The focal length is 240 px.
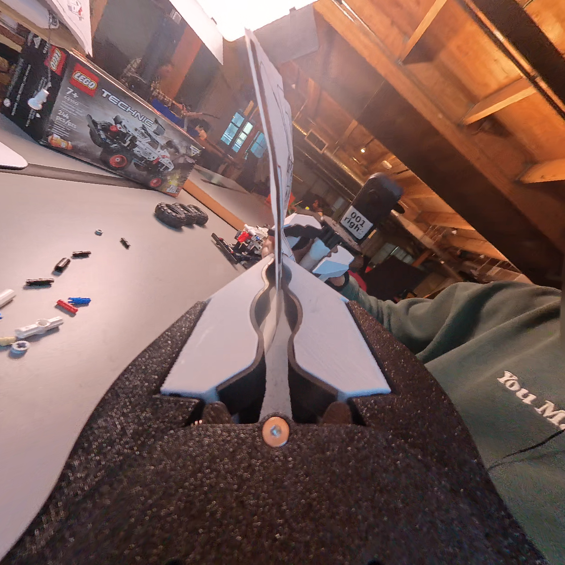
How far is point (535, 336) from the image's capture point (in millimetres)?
283

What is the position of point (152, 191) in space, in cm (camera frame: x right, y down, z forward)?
(-29.5, -20.6, 53.6)

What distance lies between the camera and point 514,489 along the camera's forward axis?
0.200 metres

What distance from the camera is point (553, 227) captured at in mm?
3554

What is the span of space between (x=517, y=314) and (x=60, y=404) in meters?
0.496

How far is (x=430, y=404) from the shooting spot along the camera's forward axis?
0.062 m

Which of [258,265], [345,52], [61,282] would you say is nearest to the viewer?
[258,265]

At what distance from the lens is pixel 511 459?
0.213 metres

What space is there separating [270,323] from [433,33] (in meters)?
4.255

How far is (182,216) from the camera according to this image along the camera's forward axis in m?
0.454

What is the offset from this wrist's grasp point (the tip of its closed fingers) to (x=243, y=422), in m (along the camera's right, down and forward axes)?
(-0.034, 0.137, 0.055)

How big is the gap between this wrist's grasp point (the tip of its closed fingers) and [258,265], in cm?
3.4

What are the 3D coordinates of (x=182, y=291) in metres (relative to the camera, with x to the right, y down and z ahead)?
(-0.131, 0.012, 0.308)

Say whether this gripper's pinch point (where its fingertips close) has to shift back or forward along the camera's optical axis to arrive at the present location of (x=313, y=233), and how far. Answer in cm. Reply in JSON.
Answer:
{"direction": "forward", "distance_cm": 13.0}

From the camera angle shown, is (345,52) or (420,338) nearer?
(420,338)

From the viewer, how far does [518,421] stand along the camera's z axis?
22.8 cm

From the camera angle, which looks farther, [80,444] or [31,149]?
[31,149]

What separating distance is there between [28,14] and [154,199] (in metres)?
0.284

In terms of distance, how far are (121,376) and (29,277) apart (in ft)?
0.660

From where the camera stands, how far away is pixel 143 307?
244 millimetres

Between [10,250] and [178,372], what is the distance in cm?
24.2

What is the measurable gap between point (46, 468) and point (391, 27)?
186.34 inches

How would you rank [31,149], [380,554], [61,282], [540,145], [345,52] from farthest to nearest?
1. [345,52]
2. [540,145]
3. [31,149]
4. [61,282]
5. [380,554]

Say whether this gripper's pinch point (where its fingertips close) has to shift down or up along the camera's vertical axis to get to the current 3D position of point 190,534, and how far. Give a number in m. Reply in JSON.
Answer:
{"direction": "down", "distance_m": 0.056}

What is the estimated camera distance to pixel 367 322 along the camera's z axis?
0.287ft

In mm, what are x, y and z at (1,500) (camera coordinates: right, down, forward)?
(-122, 94, 102)

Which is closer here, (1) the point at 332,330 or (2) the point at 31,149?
(1) the point at 332,330
